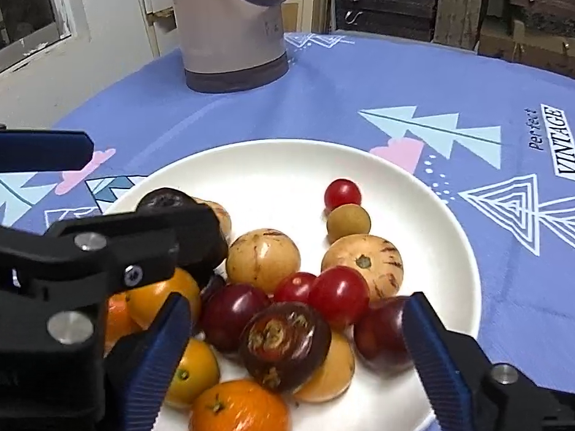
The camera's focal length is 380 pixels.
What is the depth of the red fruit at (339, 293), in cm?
19.0
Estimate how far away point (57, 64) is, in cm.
111.3
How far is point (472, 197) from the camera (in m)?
0.294
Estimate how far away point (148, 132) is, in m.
0.425
